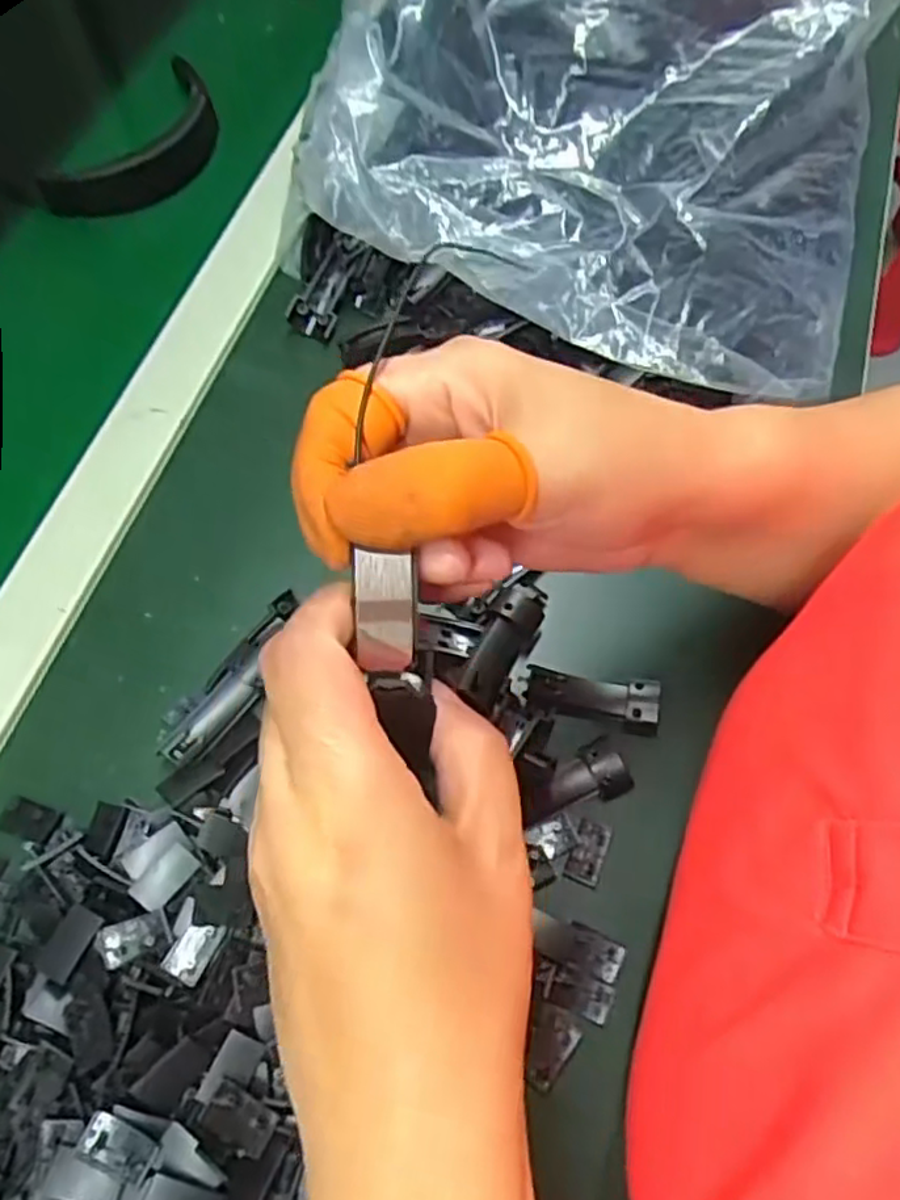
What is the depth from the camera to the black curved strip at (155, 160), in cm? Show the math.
Opposite edges: (49, 212), (201, 77)
True span parallel to the image plane ≈ 13.0 cm
Span in the image = √((201 - 49)² + (212 - 77)²) = 203 px
Focal length ≈ 810 px
Depth = focal length × true span / span in the image = 810 × 13.0 / 203 = 51.9 cm
